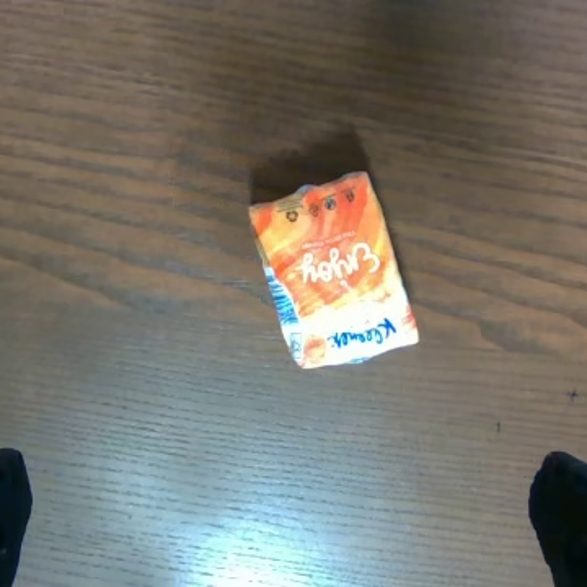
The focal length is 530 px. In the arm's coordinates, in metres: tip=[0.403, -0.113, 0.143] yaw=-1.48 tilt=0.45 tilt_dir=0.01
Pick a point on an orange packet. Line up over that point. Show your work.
Orange packet: pixel (333, 273)
Going straight down, the gripper lands at: (263, 365)
Error right in the image: about 0.027 m
Error up in the image: about 0.042 m
Image right, in the arm's axes = (cos(yaw), sin(yaw)) = (cos(-1.48), sin(-1.48)) = (0.091, -0.996)
Image up, in the arm's axes = (-sin(yaw), cos(yaw)) = (0.996, 0.091)
Move = error right * image right + error up * image up = 0.027 * (0.091, -0.996) + 0.042 * (0.996, 0.091) = (0.044, -0.023) m
Target = tip + move = (0.403, -0.113) + (0.044, -0.023) = (0.447, -0.136) m
Distance to move = sqrt(0.044^2 + (-0.023)^2) = 0.050 m
Lined up to begin with (within 0.02 m)? 0.050 >= 0.02, so no
